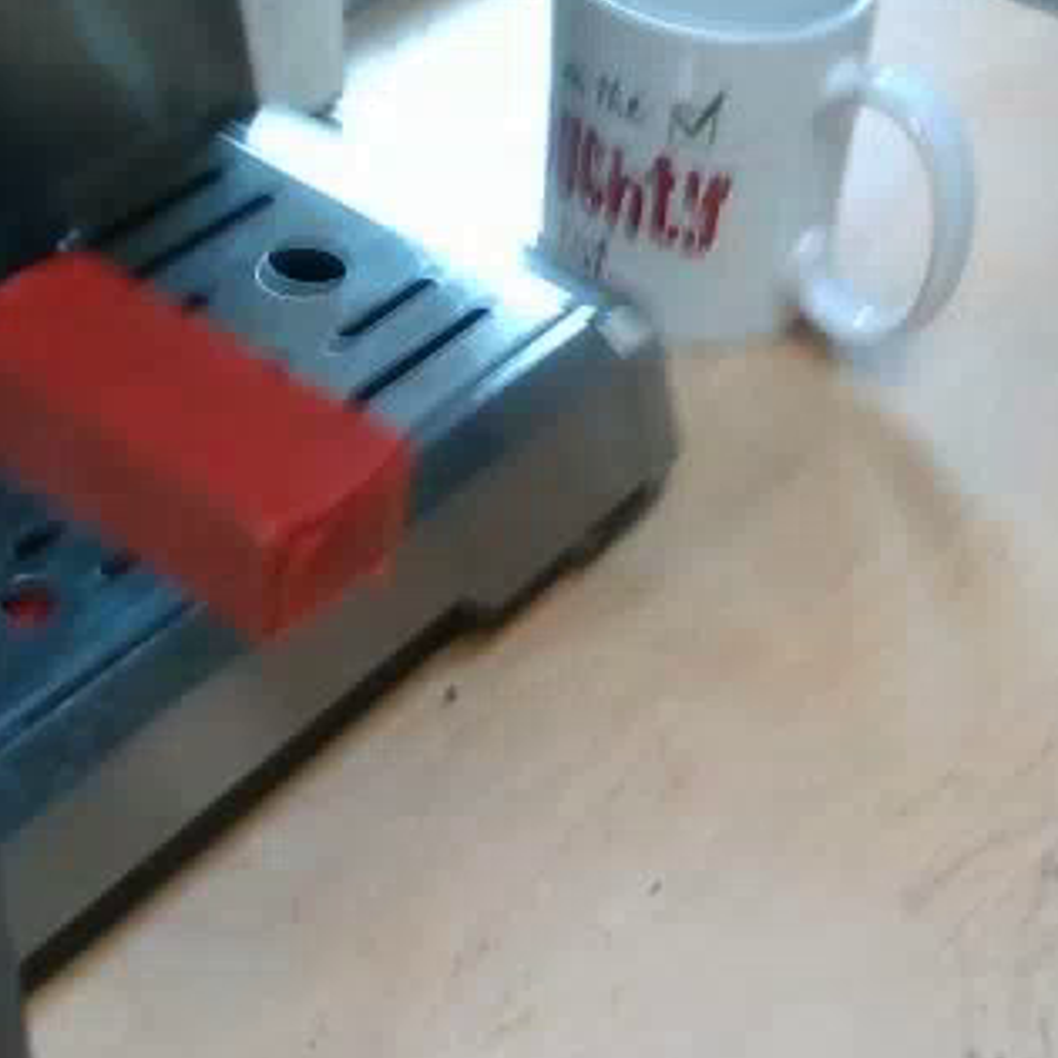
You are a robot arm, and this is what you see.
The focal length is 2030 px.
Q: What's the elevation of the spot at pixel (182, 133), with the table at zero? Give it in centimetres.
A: 5.9 centimeters
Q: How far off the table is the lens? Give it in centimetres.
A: 32.2 centimeters
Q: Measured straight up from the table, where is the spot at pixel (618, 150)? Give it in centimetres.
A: 5.6 centimeters
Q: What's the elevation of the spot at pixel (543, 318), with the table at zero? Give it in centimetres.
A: 5.8 centimeters
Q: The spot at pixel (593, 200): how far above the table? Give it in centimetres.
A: 3.7 centimeters
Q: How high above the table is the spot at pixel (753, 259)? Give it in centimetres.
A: 2.9 centimeters
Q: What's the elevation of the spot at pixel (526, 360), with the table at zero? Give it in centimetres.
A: 5.8 centimeters
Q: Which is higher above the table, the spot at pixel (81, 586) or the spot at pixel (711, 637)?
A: The spot at pixel (81, 586)
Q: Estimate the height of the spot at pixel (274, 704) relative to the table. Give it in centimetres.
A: 3.5 centimeters
